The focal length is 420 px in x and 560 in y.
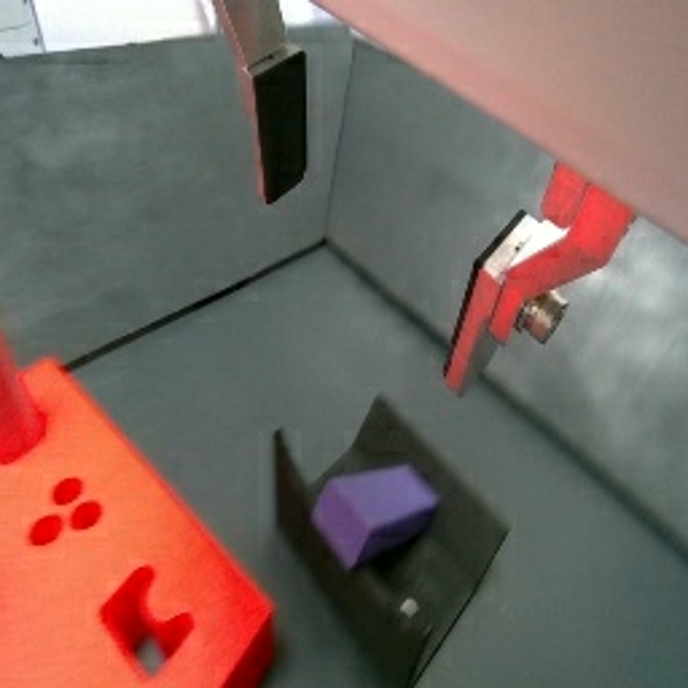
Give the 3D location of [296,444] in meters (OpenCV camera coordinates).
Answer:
(-0.032, 0.061, 0.349)

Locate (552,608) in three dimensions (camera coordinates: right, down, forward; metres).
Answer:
(0.147, 0.134, 0.284)

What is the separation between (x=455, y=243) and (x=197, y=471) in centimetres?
30.6

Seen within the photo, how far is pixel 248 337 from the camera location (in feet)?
1.386

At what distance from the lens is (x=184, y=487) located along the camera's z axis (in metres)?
0.316

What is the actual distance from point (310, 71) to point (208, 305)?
0.867 ft

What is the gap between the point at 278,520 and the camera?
29.5cm

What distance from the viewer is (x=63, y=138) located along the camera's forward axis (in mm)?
379

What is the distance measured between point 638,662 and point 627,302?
0.213 meters

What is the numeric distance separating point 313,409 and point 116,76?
31.0 centimetres

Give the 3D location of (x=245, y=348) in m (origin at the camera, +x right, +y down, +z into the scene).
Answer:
(-0.088, 0.001, 0.413)

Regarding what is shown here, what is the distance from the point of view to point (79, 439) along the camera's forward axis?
27.3 centimetres

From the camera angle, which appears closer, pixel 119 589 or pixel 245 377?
pixel 119 589

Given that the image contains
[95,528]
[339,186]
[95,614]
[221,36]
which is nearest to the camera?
[95,614]

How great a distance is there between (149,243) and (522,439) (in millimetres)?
379

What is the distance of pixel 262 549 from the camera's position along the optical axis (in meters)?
0.292

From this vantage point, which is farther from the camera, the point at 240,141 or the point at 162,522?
the point at 240,141

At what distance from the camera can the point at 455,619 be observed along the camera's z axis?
10.56 inches

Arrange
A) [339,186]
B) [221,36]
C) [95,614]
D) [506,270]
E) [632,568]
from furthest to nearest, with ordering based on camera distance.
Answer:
[339,186] > [221,36] > [632,568] > [95,614] > [506,270]

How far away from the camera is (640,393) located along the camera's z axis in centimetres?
34.5

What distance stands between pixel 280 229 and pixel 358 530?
0.337 meters

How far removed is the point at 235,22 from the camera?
0.381ft

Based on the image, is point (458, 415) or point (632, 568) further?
point (458, 415)
